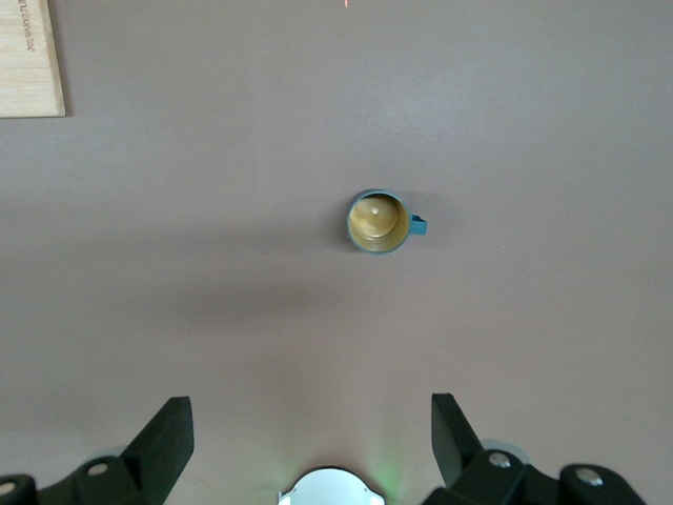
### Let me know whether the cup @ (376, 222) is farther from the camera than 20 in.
Yes

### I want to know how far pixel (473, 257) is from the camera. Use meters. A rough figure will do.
Close to 0.62 m.

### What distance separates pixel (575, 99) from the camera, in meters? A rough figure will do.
Roughly 0.57 m from the viewpoint.

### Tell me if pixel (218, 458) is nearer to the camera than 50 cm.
No

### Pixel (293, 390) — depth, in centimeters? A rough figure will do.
I'd say 68 cm.

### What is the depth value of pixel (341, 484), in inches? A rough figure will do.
I'd estimate 27 in.

